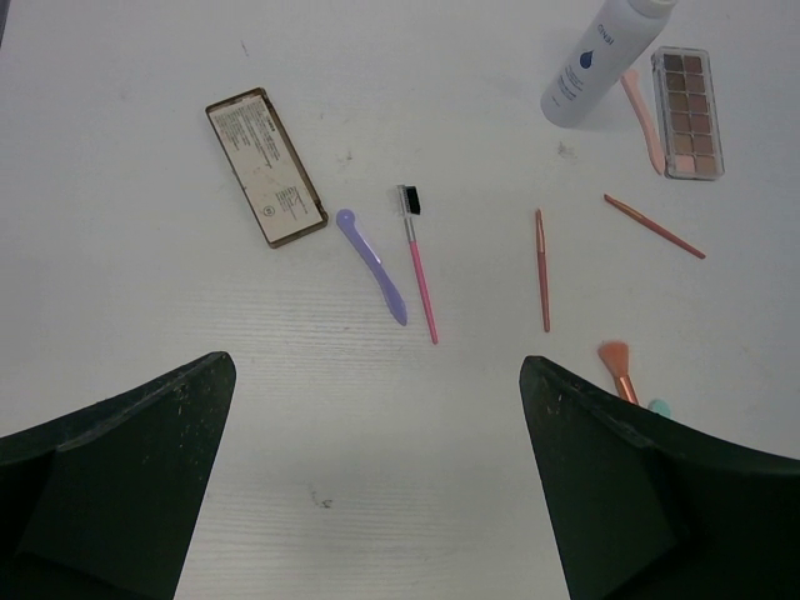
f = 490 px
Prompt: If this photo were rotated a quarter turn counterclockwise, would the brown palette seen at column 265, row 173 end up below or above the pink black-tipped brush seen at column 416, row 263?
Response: Below

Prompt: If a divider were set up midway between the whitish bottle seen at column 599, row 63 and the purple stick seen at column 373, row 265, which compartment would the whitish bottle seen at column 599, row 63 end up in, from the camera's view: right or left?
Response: Right

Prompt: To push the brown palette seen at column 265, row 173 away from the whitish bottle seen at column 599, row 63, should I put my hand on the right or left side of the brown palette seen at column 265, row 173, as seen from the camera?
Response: Right

